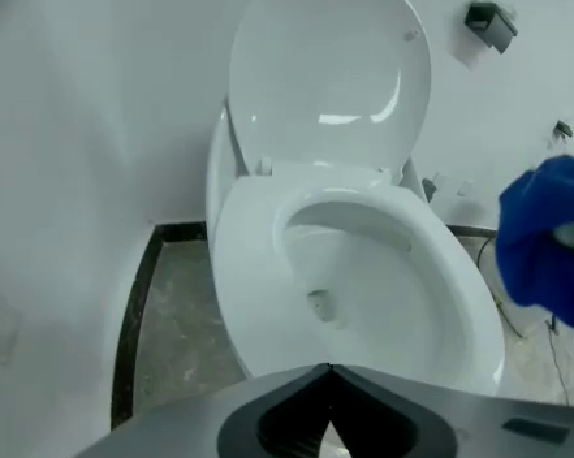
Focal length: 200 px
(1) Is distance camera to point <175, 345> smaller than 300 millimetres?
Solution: No.
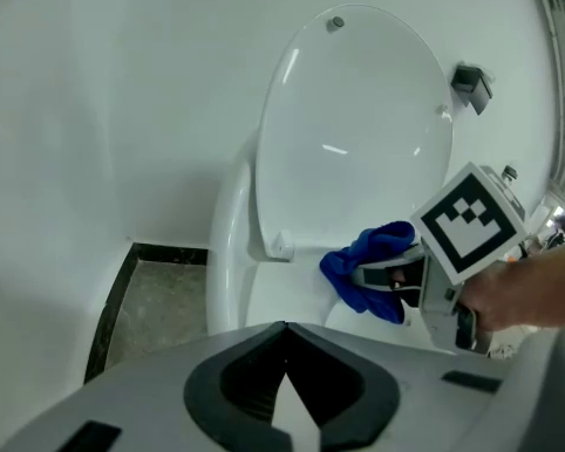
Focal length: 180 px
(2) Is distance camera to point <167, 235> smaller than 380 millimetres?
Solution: No.
